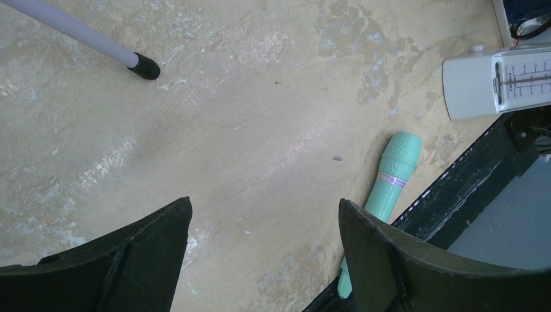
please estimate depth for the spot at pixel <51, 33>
Roughly 9.5in
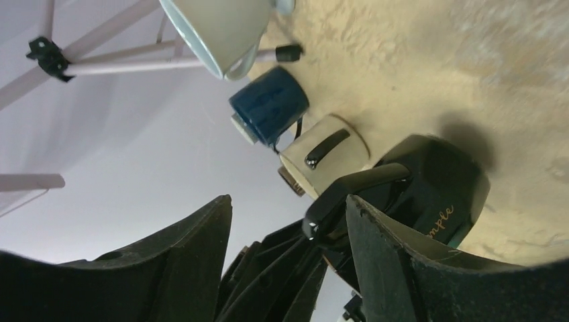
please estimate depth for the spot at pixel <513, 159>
Roughly 7.3in
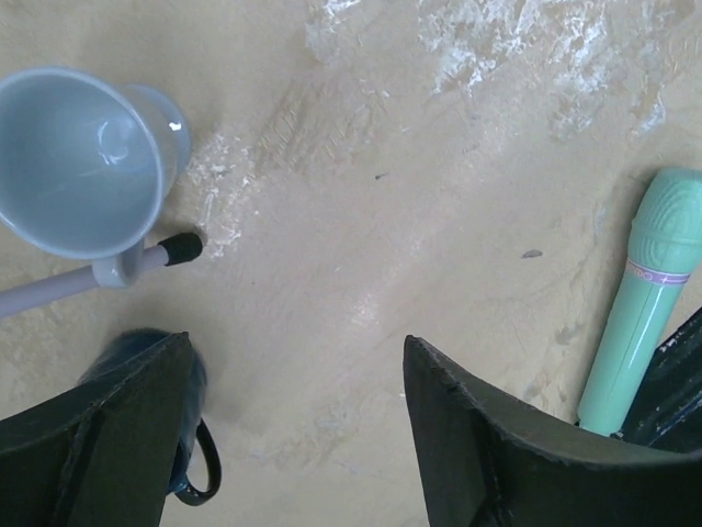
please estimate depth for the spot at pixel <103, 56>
Roughly 10.6in
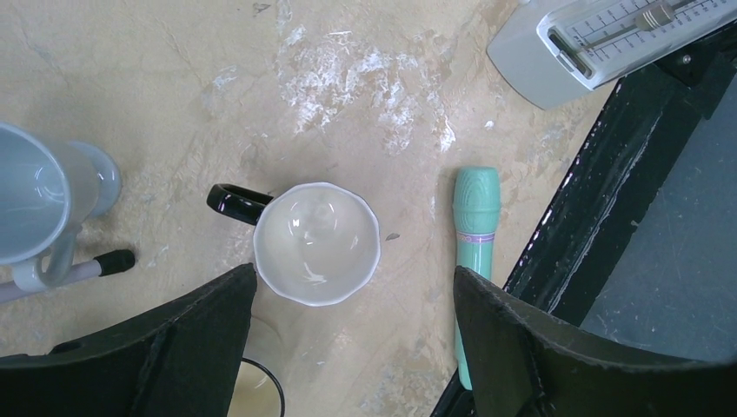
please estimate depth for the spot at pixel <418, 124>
Roughly 14.2in
